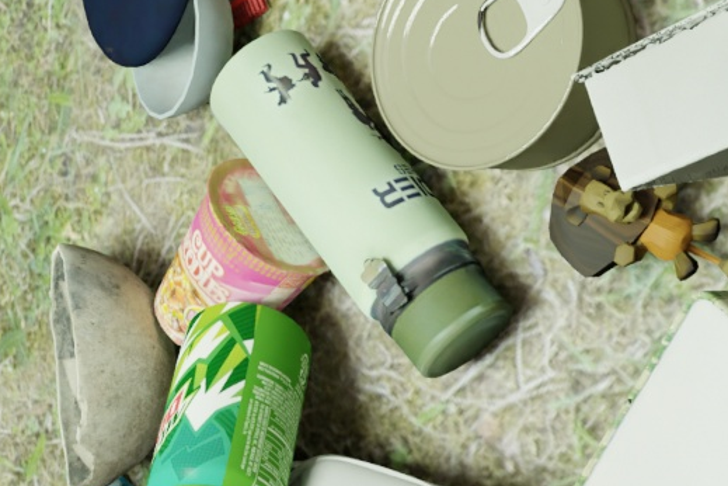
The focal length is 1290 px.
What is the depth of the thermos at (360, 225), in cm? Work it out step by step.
Edges: (239, 49), (480, 355)
Physical size across the view: about 23.5 cm
Apparent size = sqrt((480 - 239)^2 + (355 - 49)^2) = 390 px
Depth = focal length * physical size / apparent size = 1290 * 23.5 / 390 = 77.7 cm
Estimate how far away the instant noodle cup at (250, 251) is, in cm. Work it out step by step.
Edges: (155, 315), (289, 216)
Physical size across the view: about 11.0 cm
Apparent size = sqrt((289 - 155)^2 + (315 - 216)^2) = 167 px
Depth = focal length * physical size / apparent size = 1290 * 11.0 / 167 = 85.0 cm
